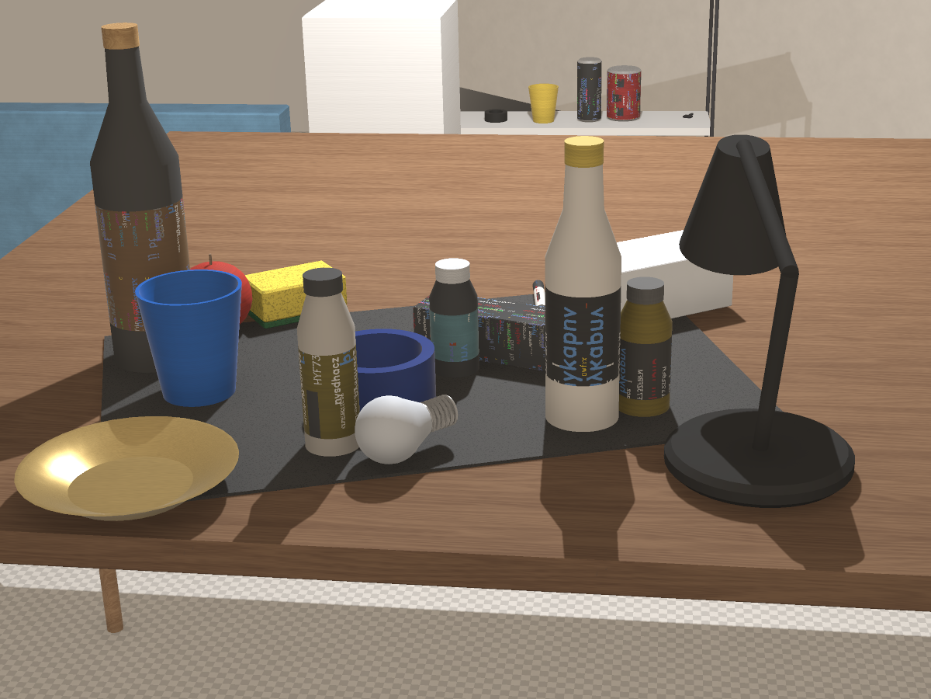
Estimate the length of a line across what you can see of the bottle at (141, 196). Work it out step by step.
Real size ≈ 7.4 cm
Endpoints: (94, 202), (181, 192)
Size in the image = √((181 − 94)² + (202 − 192)²) = 88 px
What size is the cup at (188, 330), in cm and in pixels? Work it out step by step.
Real size ≈ 12.1 cm
Endpoints: (188, 270), (188, 406)
Size in the image = 406 − 270 = 136 px
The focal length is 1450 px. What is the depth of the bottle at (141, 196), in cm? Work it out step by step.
Depth = focal length × real size / size in the image = 1450 × 7.4 / 88 = 121.9 cm
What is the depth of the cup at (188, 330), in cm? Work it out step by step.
Depth = focal length × real size / size in the image = 1450 × 12.1 / 136 = 129.0 cm
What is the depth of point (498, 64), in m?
6.32
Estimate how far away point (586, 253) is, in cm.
110.9
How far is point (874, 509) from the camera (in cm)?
103.9
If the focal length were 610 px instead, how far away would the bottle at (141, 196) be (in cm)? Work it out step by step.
Depth = focal length × real size / size in the image = 610 × 7.4 / 88 = 51.3 cm
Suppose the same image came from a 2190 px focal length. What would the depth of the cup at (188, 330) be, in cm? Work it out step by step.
Depth = focal length × real size / size in the image = 2190 × 12.1 / 136 = 194.8 cm
